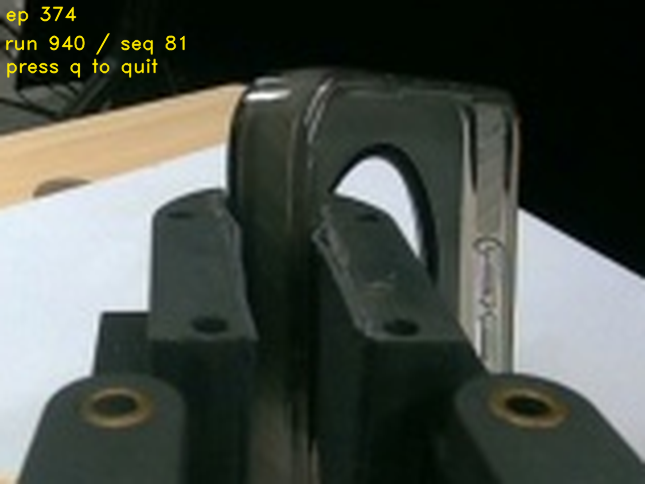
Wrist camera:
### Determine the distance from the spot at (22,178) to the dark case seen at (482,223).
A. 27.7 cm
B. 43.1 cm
B. 43.1 cm

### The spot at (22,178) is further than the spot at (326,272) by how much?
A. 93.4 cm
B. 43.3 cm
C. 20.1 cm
B. 43.3 cm

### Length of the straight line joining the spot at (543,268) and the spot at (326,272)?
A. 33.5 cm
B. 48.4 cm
B. 48.4 cm

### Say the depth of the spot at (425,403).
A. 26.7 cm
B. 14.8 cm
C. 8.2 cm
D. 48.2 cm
C. 8.2 cm

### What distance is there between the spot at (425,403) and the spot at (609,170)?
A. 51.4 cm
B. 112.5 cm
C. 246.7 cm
B. 112.5 cm

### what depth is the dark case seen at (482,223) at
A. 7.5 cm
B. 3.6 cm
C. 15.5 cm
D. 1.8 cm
C. 15.5 cm

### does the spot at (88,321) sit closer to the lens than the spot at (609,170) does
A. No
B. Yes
B. Yes

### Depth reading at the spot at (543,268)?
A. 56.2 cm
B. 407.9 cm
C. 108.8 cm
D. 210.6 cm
A. 56.2 cm

